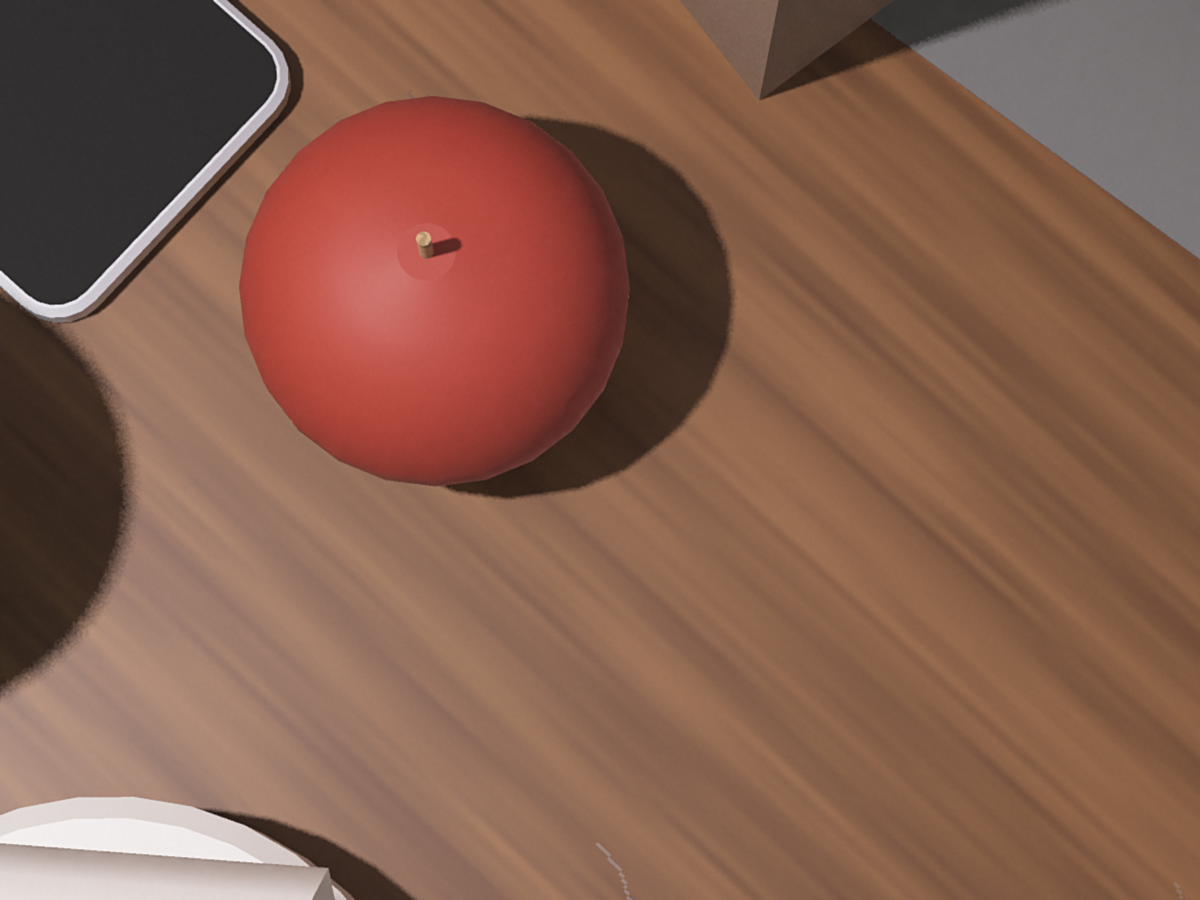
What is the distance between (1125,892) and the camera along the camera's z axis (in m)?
0.609

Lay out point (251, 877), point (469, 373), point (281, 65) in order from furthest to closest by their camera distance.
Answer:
point (281, 65)
point (469, 373)
point (251, 877)

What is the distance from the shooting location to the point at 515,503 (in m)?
0.621

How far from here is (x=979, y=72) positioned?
2.080 ft

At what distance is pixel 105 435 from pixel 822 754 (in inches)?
5.92

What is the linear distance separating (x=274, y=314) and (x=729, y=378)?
9.9cm

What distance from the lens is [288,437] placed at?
2.042 ft

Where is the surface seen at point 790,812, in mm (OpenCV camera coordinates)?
(36, 69, 611)

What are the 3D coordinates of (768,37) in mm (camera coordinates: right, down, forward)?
(31, -76, 593)

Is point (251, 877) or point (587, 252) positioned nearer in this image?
point (251, 877)

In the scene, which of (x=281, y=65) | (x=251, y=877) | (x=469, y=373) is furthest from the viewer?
(x=281, y=65)

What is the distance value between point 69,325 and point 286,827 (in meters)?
0.106

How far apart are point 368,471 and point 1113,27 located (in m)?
0.174

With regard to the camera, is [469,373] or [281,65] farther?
[281,65]

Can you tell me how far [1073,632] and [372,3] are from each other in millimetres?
184

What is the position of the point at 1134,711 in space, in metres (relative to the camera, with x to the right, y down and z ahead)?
(0.102, 0.050, 0.615)

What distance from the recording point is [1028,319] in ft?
2.056

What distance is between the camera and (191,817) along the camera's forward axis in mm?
578

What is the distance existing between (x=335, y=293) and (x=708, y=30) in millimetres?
110

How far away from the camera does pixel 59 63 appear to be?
0.626 meters

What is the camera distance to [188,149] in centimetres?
62.3

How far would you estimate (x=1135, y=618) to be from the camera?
2.026 ft

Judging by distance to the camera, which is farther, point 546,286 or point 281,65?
point 281,65
